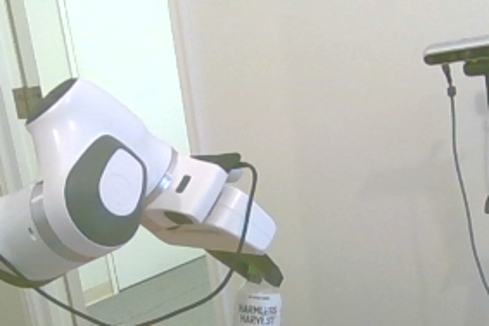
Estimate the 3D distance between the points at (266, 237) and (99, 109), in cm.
21.3
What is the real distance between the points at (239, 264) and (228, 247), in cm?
8.8
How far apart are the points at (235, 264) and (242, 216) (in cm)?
14.7
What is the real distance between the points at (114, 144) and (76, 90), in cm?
6.6
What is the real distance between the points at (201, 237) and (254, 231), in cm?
8.7
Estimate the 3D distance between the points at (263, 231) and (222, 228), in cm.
4.9
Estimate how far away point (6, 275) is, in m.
0.678
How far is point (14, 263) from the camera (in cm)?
66.3
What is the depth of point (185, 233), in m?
0.792
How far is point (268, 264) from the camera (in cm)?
82.4
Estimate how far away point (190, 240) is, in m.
0.807
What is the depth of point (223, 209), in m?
0.697
